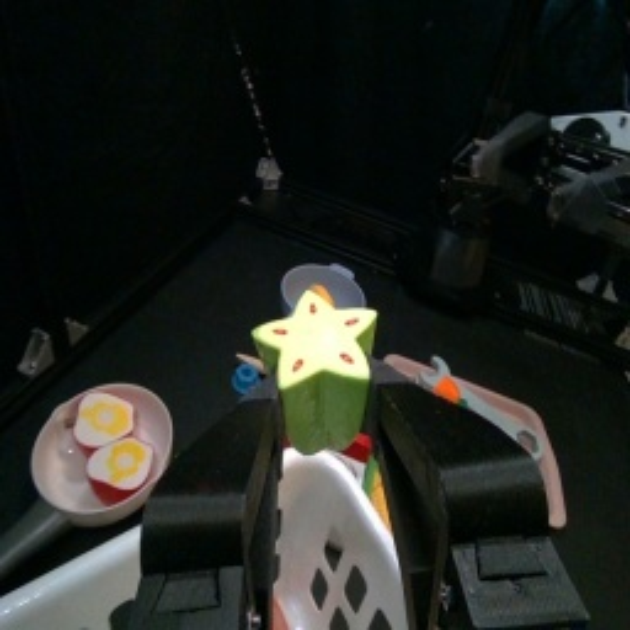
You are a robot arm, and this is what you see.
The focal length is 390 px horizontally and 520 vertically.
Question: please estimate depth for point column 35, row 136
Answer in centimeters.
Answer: 44.3 cm

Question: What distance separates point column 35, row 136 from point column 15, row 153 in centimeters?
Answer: 3.2 cm

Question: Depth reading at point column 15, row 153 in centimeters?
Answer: 42.1 cm

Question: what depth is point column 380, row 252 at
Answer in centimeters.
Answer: 86.6 cm

